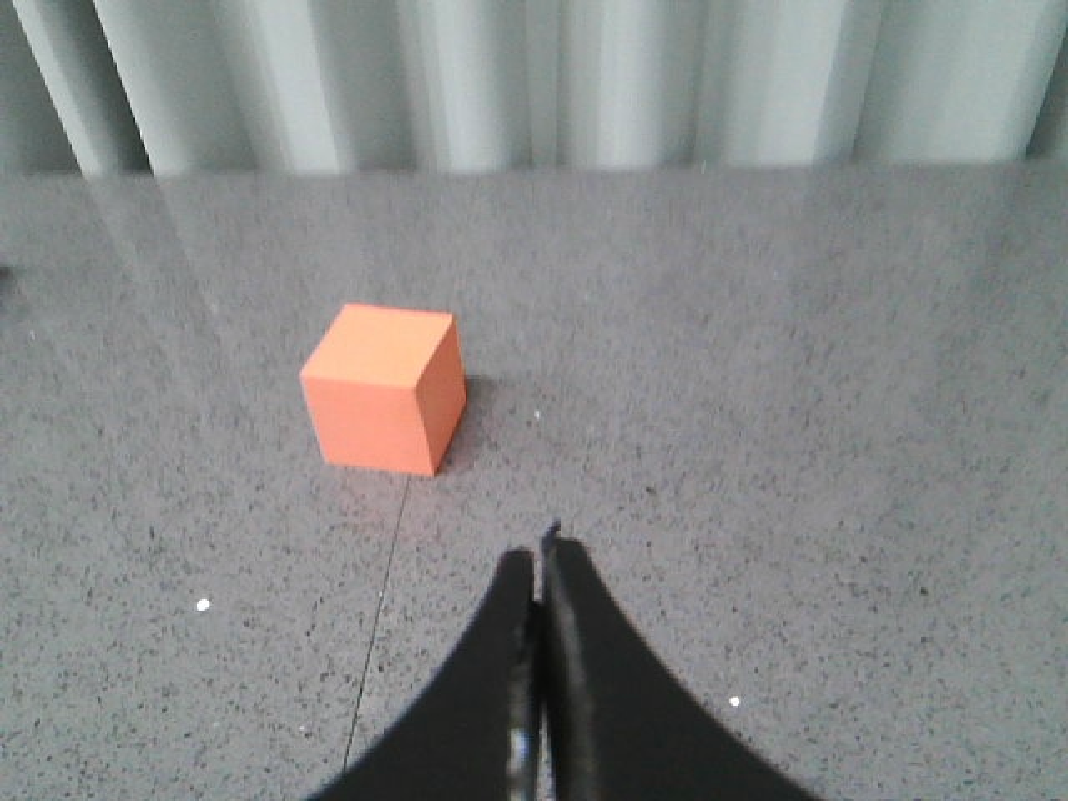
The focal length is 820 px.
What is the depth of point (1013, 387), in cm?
45.8
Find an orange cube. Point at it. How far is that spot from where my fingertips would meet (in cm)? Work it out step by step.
Where the fingertips would meet: at (549, 606), depth ≈ 11.7 cm
Orange cube: at (384, 374), depth ≈ 39.3 cm
Forward = object depth - fingertip depth = 39.3 - 11.7 = 27.6 cm
Right of the fingertips ≈ -7.2 cm
Down from the fingertips ≈ -3.5 cm
Total distance = √(forward² + right² + down²) = √(27.6² + (-7.2)² + (-3.5)²) = 28.7 cm
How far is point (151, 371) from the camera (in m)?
0.499
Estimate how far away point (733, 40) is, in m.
0.636
